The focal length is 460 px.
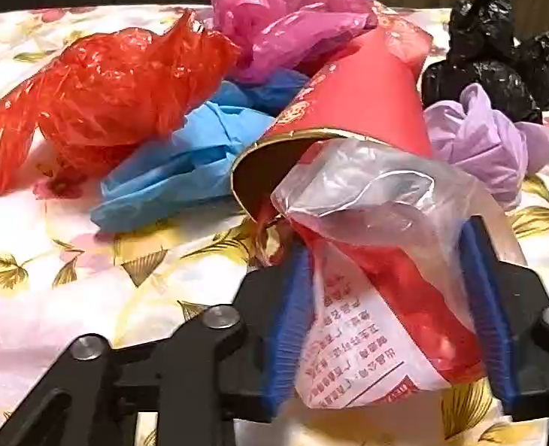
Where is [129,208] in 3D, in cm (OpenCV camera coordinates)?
(-5.9, -0.3, 18.1)

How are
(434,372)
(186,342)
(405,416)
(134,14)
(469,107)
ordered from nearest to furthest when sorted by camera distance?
(186,342)
(434,372)
(405,416)
(469,107)
(134,14)

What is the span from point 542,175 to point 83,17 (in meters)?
0.417

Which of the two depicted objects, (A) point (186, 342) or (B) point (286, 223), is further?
(B) point (286, 223)

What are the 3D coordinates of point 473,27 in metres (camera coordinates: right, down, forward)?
(0.109, -0.108, 0.221)

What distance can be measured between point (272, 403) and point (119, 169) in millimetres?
134

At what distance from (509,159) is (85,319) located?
0.192 m

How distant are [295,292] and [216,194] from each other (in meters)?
0.099

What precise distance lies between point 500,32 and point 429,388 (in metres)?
0.202

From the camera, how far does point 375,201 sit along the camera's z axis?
4.30 inches

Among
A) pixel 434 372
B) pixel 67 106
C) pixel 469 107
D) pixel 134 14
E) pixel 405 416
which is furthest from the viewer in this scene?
pixel 134 14

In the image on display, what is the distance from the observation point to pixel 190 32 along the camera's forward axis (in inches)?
5.77

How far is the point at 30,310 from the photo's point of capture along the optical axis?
0.518 ft

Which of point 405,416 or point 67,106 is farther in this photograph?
point 67,106

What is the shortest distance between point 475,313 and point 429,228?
26mm

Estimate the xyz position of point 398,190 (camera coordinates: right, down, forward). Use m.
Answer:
(0.031, -0.008, 0.111)

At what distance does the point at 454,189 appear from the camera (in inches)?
4.55

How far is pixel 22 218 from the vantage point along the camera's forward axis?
19.3cm

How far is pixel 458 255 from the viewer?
10.6 centimetres

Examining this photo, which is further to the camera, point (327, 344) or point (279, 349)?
point (327, 344)

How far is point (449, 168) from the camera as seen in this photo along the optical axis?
119mm

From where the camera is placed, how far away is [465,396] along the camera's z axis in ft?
0.458

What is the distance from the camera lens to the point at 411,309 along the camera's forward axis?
10.9 centimetres
